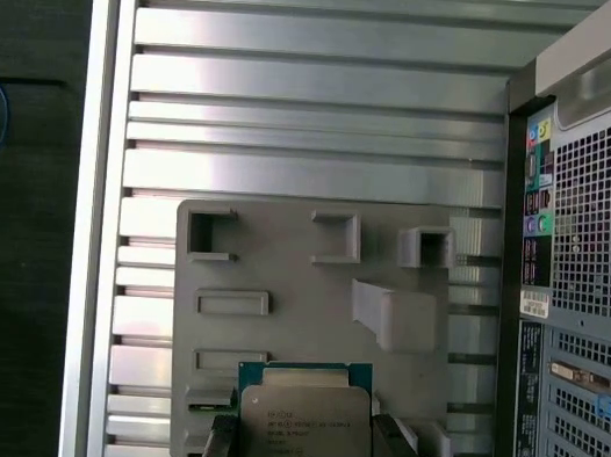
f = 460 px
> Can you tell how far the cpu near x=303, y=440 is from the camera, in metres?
Roughly 0.143 metres
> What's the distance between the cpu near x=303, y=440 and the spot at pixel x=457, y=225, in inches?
Roughly 10.8 inches
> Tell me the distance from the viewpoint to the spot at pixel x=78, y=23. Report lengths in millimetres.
Roughly 1202 millimetres
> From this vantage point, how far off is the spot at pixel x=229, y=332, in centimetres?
Roughly 35.8 centimetres
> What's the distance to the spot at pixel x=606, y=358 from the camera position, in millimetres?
Roughly 283 millimetres
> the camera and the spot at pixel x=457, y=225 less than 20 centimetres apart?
No
